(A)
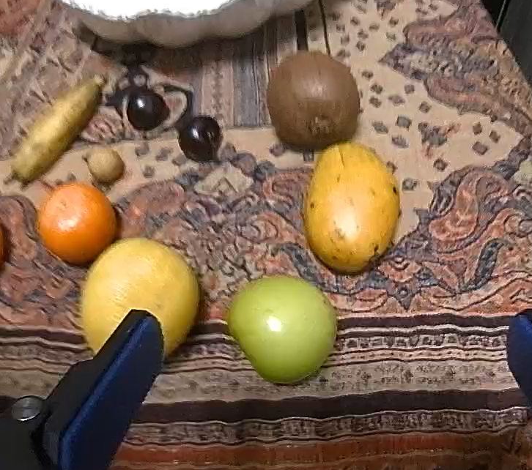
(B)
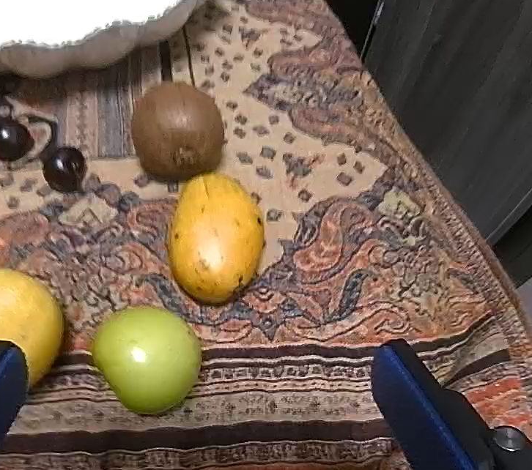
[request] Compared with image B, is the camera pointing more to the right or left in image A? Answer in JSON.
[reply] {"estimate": "left"}
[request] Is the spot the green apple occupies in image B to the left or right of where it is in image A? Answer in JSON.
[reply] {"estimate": "left"}
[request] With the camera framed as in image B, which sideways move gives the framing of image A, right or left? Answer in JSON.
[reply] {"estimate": "left"}
